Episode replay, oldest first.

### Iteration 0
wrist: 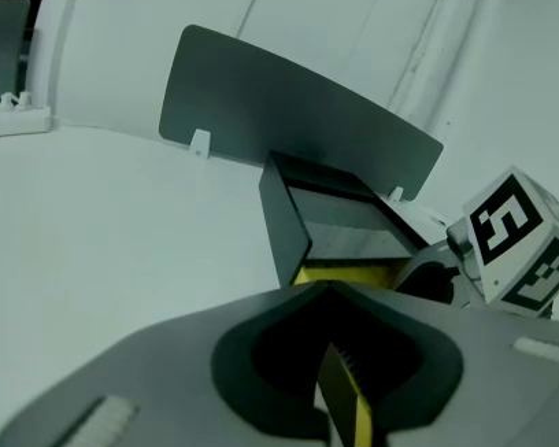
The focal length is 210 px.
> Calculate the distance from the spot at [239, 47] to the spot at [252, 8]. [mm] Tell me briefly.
It comes to 181 mm.
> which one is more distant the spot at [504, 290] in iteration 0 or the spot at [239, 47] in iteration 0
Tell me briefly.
Farther: the spot at [239, 47] in iteration 0

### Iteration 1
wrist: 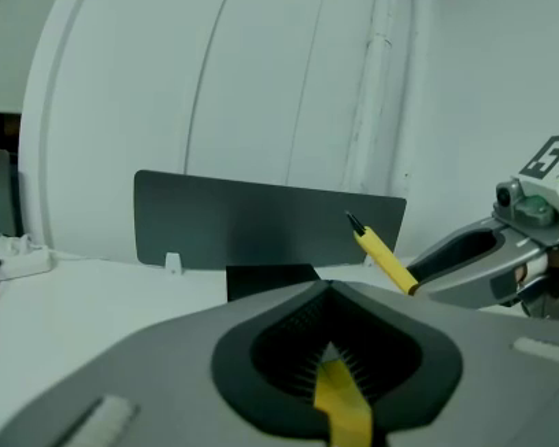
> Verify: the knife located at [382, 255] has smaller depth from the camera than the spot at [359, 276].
Yes.
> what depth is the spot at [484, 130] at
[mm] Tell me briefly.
That's 485 mm.
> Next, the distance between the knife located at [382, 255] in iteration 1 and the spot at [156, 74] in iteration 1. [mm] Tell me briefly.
Somewhere around 675 mm.
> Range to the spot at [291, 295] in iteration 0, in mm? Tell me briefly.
That's 96 mm.
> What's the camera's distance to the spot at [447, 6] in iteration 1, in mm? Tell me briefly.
The depth is 455 mm.
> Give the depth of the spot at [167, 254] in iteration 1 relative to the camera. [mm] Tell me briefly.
518 mm, roughly.
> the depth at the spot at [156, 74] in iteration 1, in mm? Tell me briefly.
It's 458 mm away.
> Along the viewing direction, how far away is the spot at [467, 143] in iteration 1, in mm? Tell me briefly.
That's 556 mm.
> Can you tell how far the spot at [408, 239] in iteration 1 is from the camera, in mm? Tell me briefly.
Roughly 825 mm.
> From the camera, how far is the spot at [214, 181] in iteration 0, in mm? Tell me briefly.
Estimated at 378 mm.
